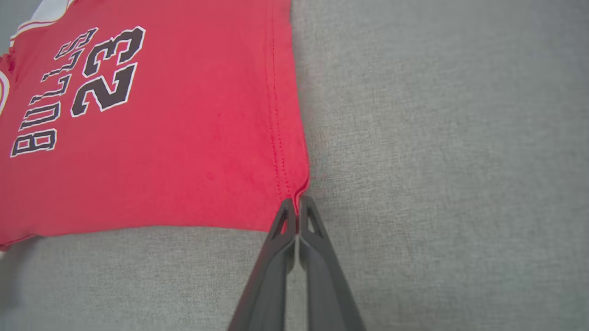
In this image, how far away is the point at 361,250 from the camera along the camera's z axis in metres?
0.12

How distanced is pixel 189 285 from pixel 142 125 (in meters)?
0.12

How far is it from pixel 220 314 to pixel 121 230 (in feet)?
0.31

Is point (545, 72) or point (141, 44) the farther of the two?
point (141, 44)

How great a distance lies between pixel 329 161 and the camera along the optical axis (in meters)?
0.13

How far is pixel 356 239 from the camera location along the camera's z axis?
12.2cm

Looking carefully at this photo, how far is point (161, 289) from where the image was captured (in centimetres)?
14.4

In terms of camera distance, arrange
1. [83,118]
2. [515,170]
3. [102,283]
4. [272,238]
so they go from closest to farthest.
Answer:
[272,238] → [515,170] → [102,283] → [83,118]

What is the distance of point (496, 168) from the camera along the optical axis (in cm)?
11.2

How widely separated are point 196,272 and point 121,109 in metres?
0.14

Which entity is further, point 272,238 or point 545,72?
point 545,72

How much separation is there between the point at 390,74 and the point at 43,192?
28.2cm

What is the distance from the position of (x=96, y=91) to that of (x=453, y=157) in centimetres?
27.1

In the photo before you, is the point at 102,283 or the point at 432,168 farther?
the point at 102,283

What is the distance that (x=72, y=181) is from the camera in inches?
6.86

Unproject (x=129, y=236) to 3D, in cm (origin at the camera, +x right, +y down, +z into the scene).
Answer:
(-11.4, 3.6, 15.6)

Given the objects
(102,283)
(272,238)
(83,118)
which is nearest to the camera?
(272,238)

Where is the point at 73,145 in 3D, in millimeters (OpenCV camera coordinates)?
(-182, -32, 182)

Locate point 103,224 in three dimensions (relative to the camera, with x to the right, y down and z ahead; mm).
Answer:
(-139, 29, 162)

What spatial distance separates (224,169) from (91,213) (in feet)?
0.37

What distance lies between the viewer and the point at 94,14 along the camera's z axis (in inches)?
9.08

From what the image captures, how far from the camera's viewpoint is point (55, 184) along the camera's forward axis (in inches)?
7.05

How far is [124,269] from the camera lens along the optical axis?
0.15 meters
